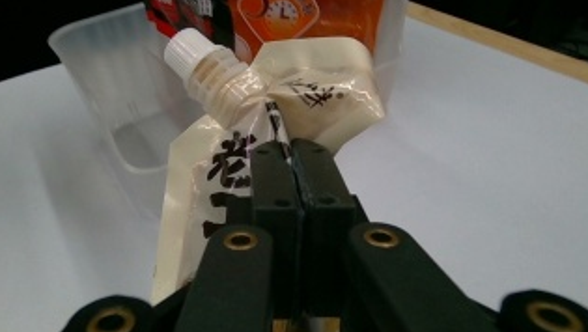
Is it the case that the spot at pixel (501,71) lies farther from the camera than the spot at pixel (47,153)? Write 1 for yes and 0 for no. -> 1
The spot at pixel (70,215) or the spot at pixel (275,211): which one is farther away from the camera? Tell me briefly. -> Looks like the spot at pixel (70,215).
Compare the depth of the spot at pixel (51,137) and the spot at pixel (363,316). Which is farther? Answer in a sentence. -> The spot at pixel (51,137) sits farther back.
